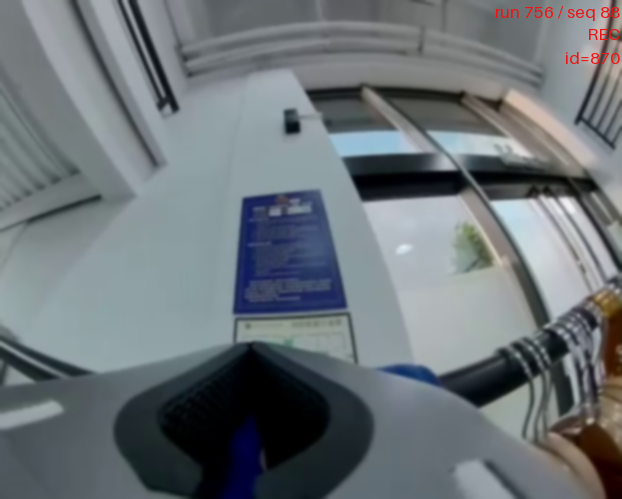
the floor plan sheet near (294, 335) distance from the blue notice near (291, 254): 0.24 metres
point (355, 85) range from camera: 2.50 metres
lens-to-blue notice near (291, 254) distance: 0.64 metres
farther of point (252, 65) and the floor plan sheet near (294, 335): point (252, 65)
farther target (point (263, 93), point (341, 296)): point (263, 93)
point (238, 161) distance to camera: 0.93 metres
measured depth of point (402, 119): 1.80 metres
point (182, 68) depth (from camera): 1.82 metres
